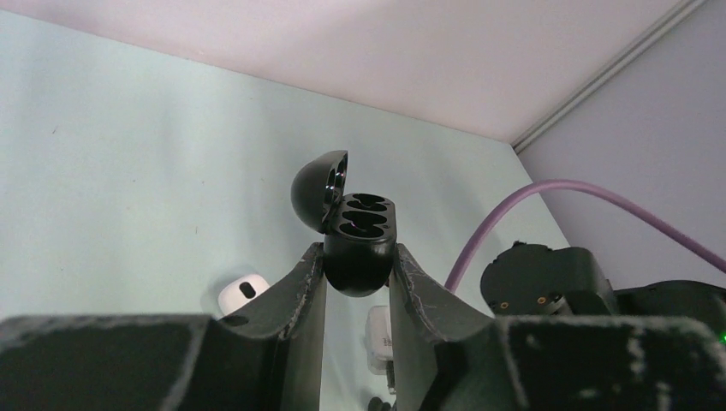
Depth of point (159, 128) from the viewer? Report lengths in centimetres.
It's 44.8cm away.
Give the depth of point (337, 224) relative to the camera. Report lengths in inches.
Looks like 4.7in.
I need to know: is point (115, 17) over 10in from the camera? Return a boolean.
true
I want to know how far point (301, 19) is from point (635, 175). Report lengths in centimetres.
Best guess: 76.5cm.
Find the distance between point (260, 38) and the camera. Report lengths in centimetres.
55.5cm from the camera.
